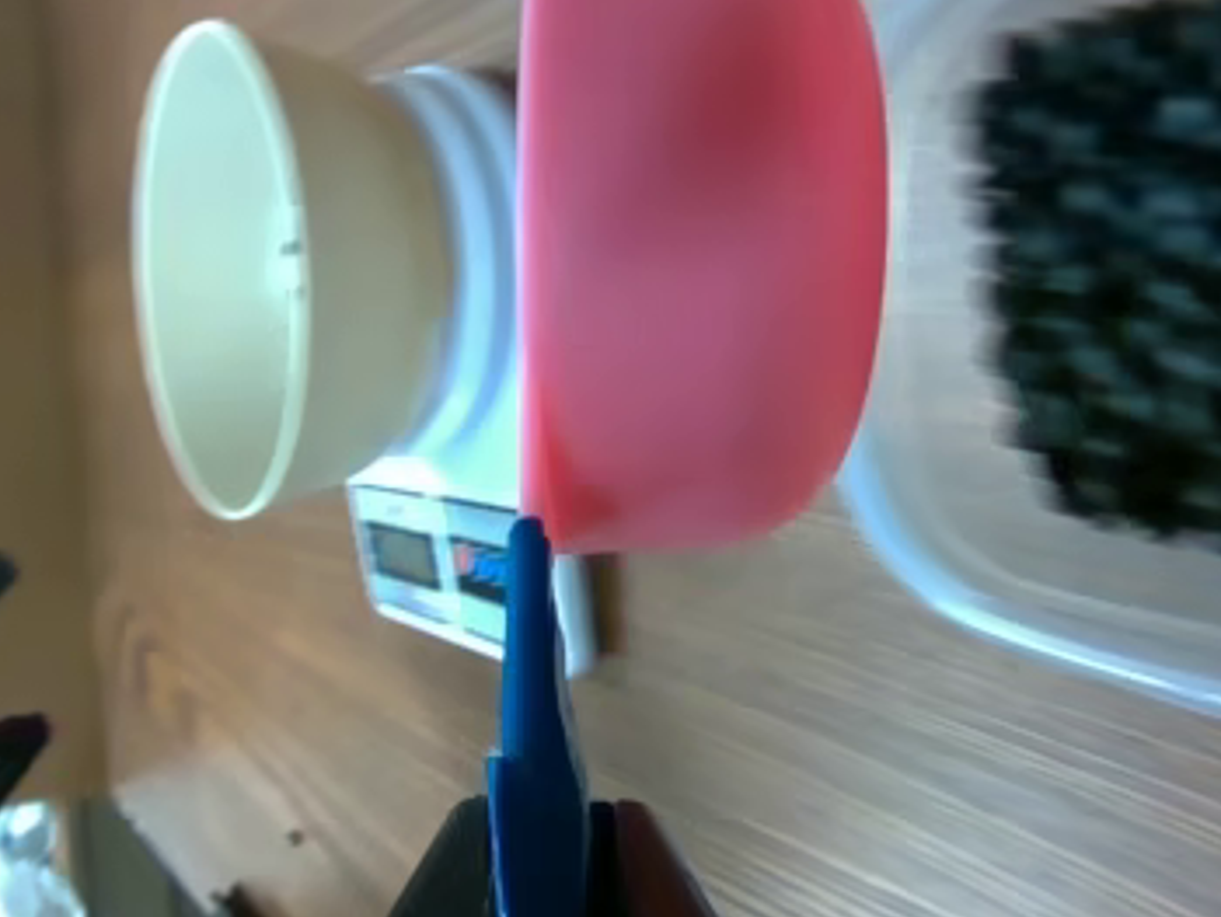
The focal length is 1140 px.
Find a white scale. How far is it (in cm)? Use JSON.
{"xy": [437, 489], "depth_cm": 43.8}
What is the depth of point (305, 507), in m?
0.61
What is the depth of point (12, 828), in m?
1.97
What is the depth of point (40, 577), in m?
1.08
